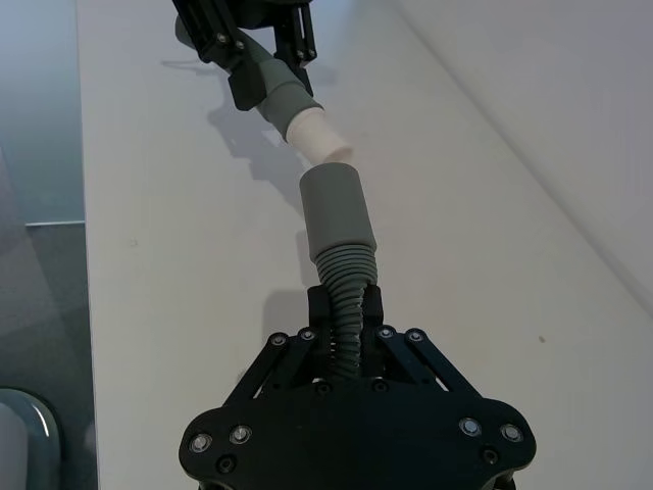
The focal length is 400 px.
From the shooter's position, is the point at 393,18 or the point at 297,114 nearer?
the point at 297,114

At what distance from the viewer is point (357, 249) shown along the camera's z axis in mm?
169

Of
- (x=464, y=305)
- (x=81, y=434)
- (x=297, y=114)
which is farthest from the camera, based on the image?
(x=81, y=434)

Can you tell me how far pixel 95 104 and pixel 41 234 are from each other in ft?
3.722

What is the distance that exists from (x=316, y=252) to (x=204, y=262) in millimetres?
138

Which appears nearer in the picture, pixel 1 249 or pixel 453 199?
pixel 453 199

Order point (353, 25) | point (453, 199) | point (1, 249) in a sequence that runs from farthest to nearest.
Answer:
point (1, 249)
point (353, 25)
point (453, 199)

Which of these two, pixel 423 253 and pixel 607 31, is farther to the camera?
pixel 607 31

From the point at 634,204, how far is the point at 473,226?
7.16 inches

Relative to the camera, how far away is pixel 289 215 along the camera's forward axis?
0.324 m

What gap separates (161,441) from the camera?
0.204 metres

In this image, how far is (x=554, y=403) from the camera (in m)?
0.281

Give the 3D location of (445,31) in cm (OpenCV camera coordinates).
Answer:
(18.3, -33.4, 62.1)

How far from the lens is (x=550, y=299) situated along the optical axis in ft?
1.108

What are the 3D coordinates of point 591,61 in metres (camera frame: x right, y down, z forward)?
(0.284, -0.198, 0.429)

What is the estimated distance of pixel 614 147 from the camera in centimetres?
41.5

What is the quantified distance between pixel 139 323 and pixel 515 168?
405 millimetres

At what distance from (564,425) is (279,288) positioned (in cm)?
21.9

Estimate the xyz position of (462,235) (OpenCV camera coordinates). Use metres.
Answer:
(0.120, -0.008, 0.357)

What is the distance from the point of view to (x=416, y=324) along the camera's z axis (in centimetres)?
29.2

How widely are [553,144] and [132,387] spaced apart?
1.643ft

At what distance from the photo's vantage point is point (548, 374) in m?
0.294

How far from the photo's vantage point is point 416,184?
38.5 centimetres
